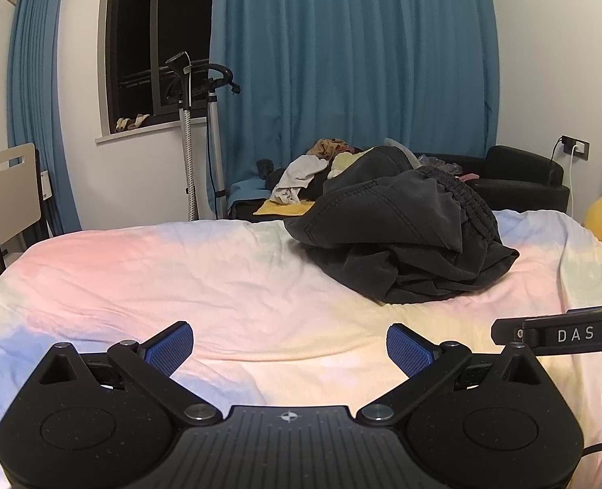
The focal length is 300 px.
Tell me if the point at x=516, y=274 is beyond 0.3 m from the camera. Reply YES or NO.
YES
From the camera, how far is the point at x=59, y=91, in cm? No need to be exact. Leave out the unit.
116
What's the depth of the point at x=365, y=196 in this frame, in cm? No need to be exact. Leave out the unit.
38
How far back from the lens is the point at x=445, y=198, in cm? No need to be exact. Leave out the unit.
40
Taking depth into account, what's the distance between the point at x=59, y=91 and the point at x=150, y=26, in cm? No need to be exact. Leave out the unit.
66
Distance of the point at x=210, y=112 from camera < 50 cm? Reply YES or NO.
NO
